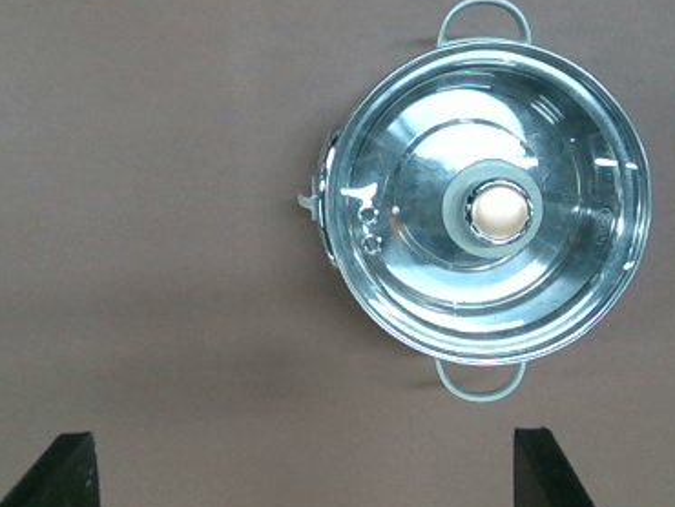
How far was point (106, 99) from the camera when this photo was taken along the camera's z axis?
0.648 meters

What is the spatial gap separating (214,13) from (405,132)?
21.2 cm

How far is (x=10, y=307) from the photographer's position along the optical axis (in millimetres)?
681

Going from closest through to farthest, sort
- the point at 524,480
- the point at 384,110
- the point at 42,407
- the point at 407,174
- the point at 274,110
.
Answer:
1. the point at 524,480
2. the point at 384,110
3. the point at 407,174
4. the point at 274,110
5. the point at 42,407

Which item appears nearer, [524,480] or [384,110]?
[524,480]

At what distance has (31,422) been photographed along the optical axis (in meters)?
0.696

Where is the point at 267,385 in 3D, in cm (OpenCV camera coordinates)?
(-6.6, 12.3, 68.1)

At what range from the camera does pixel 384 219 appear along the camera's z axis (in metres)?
0.585

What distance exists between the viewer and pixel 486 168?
1.584 ft

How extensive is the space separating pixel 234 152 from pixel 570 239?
0.306 meters

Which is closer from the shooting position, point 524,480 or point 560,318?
point 524,480

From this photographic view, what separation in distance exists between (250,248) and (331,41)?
206 millimetres

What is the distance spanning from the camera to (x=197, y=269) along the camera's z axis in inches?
26.31

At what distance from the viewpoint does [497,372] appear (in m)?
0.662

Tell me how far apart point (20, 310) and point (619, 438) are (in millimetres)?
577

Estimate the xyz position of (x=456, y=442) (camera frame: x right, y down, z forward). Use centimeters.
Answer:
(11.3, 17.6, 68.2)

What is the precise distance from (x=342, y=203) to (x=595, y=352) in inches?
11.71

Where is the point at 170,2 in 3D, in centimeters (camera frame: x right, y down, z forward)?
(-15.4, -23.1, 63.3)

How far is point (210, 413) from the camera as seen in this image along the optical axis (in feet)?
2.256

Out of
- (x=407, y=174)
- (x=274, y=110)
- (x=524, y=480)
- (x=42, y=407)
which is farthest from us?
(x=42, y=407)

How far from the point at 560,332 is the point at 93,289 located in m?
0.422

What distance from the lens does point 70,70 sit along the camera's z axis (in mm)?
646

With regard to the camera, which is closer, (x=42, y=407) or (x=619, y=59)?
(x=619, y=59)
